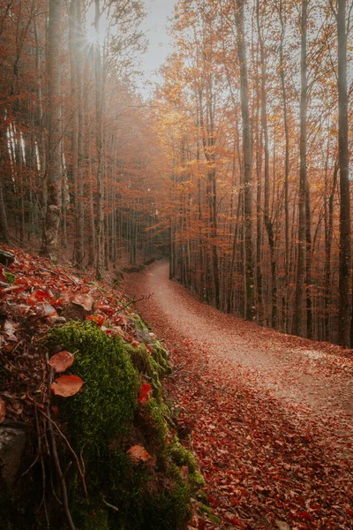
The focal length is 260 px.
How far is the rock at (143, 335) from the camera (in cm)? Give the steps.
Edge pixels: (135, 328), (153, 340)
Actual size: about 36.4 cm
Apparent size = sqrt((153 - 135)^2 + (340 - 328)^2) = 22 px
Depth = focal length * actual size / apparent size = 260 * 36.4 / 22 = 430.2 cm
